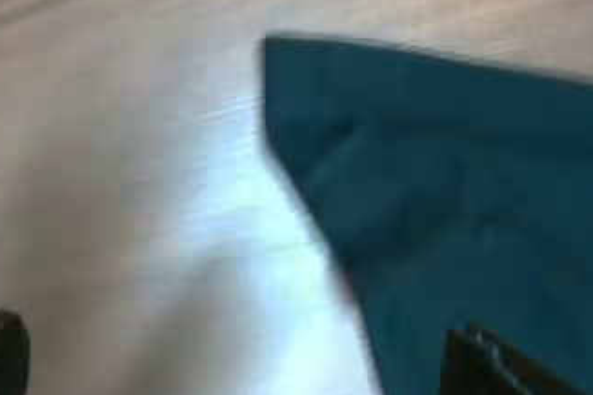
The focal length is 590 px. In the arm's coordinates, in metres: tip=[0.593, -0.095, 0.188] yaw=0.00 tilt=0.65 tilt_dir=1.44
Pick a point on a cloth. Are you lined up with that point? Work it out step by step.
Cloth: pixel (582, 215)
Spot straight below the gripper: (195, 278)
Gap right in the image: about 0.190 m
Gap up in the image: about 0.030 m
Image right, in the arm's axes = (cos(yaw), sin(yaw)) = (cos(0.00), sin(0.00)) = (1.000, 0.000)
Image up, in the arm's axes = (-sin(yaw), cos(yaw)) = (0.000, 1.000)
Move = gap right * image right + gap up * image up = 0.190 * (1.000, 0.000) + 0.030 * (0.000, 1.000) = (0.190, 0.030) m
Target = tip + move = (0.593, -0.095) + (0.190, 0.030) = (0.783, -0.065) m
Distance to move = sqrt(0.190^2 + 0.030^2) = 0.192 m
Lined up (within 0.02 m)? 0.192 >= 0.02, so no
